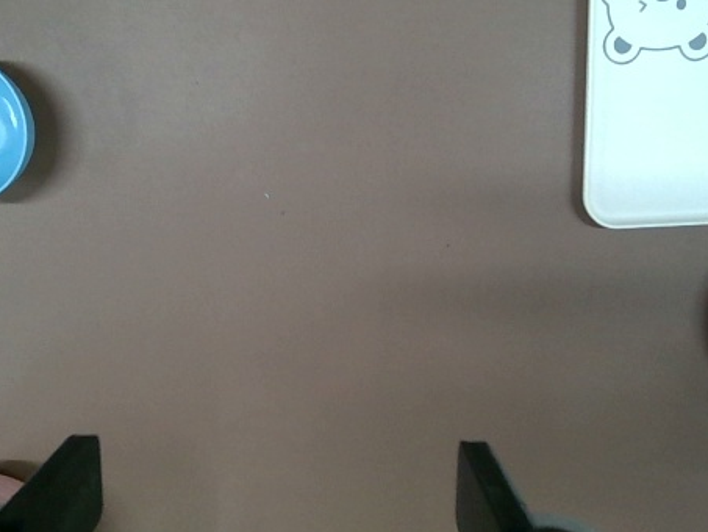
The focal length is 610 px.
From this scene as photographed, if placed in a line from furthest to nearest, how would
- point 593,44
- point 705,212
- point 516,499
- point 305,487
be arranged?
point 305,487
point 705,212
point 593,44
point 516,499

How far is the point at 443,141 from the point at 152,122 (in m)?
0.280

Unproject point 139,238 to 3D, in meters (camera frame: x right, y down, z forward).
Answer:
(-0.214, -0.027, 0.592)

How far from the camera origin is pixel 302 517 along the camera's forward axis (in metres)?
0.664

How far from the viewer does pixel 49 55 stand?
21.69 inches

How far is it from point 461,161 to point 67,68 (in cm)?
38.8

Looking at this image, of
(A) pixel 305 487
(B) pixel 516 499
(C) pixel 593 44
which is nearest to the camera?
(B) pixel 516 499

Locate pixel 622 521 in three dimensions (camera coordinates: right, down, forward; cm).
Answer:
(29.0, 27.6, 67.8)

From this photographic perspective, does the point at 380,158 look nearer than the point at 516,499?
No

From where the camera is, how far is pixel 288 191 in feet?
1.929

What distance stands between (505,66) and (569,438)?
0.388m

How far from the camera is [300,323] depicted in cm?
61.7

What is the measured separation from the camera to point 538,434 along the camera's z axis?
0.653m

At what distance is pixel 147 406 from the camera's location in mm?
630

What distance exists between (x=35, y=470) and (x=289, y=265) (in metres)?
0.360

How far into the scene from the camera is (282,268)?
0.604 metres

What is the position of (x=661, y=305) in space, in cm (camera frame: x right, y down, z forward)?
(31.0, 4.0, 62.8)

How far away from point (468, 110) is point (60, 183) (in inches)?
15.88

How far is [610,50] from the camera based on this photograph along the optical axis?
570 millimetres

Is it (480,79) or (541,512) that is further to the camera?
(541,512)

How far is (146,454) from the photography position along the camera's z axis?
2.105ft

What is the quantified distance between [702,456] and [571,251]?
0.270 metres

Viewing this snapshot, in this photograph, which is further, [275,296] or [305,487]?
[305,487]
